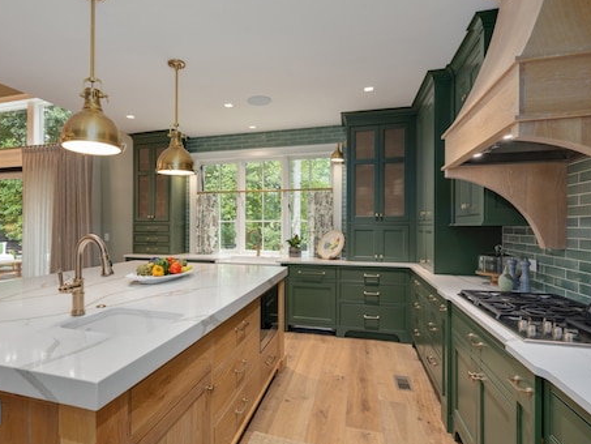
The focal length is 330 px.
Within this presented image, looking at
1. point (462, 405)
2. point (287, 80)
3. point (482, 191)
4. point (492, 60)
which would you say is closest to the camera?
point (492, 60)

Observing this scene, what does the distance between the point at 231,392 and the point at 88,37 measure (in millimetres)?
2610

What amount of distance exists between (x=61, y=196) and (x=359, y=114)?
14.3 ft

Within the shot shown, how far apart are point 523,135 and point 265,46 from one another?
191 cm

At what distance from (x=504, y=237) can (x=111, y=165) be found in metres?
5.15

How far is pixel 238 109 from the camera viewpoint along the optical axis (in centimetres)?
380

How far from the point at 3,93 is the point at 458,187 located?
274 inches

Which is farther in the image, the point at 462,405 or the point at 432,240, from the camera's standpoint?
the point at 432,240

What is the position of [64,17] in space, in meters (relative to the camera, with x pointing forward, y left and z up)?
(2.01, 1.53, 1.35)

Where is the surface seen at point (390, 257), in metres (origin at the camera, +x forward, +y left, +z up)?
(4.05, -1.07, -0.43)

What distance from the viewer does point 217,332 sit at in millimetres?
1522

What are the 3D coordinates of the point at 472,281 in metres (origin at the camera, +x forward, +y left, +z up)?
(2.78, -1.35, -0.47)

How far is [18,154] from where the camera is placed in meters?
4.81

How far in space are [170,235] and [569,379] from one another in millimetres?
4453

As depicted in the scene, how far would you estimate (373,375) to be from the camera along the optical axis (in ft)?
9.77

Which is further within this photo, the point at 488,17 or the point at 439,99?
the point at 439,99

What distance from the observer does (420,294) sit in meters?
3.23

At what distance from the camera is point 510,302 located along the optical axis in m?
1.89

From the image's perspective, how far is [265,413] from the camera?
88.6 inches

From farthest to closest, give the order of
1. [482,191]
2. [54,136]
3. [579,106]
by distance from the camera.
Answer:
[54,136] → [482,191] → [579,106]

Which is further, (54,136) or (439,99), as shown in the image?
(54,136)

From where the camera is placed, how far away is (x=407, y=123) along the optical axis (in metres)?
4.01

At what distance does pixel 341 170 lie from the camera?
453cm
